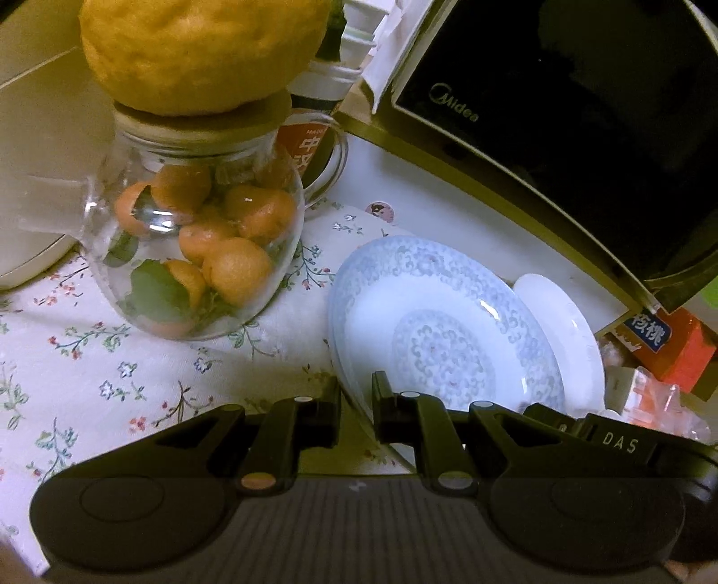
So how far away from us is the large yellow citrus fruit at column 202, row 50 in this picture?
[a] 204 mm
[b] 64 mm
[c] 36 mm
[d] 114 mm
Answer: b
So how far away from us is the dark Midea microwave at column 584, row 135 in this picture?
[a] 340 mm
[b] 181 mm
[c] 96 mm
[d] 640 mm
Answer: b
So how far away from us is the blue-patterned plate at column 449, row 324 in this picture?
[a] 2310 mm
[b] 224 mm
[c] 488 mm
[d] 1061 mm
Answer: b
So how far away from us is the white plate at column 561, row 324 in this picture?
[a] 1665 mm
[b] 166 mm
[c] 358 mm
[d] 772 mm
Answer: c
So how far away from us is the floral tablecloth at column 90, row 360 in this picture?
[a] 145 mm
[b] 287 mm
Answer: a
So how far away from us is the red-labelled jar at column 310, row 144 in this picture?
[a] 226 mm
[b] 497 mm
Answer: a
